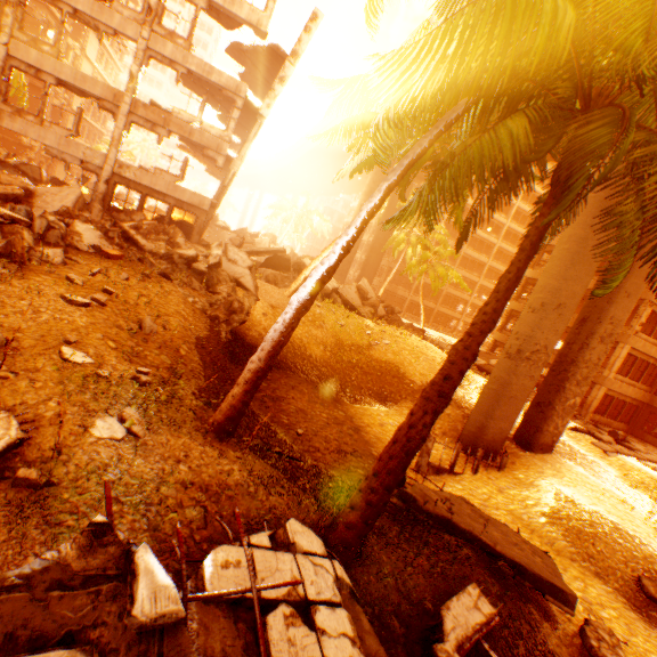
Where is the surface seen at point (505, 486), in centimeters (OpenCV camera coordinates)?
(648, 578, 1350)

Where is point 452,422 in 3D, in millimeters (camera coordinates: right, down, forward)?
(5919, 4519, 17647)

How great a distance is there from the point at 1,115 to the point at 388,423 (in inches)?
869

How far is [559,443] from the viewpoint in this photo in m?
18.0

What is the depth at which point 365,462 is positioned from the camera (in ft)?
35.6

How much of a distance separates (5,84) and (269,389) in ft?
60.4

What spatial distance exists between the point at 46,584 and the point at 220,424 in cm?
468

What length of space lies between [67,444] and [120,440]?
605 millimetres

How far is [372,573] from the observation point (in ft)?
17.2

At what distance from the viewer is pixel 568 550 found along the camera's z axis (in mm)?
10429

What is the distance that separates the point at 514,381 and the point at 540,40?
12438mm

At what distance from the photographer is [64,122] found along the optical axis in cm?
4239

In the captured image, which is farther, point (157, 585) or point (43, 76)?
point (43, 76)

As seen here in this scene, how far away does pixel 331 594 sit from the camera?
392 centimetres

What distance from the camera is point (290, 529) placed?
175 inches

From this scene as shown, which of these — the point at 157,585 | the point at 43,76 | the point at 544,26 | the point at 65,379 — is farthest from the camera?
the point at 43,76

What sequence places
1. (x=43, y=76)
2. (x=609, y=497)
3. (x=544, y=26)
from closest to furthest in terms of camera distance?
(x=544, y=26), (x=609, y=497), (x=43, y=76)

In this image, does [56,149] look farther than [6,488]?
Yes

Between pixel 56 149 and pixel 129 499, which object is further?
pixel 56 149

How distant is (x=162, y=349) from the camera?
8.65m

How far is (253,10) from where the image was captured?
18.0 meters

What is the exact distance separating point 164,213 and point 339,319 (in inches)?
809

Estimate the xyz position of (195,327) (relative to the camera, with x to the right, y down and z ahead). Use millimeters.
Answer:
(-4152, -16, 11271)
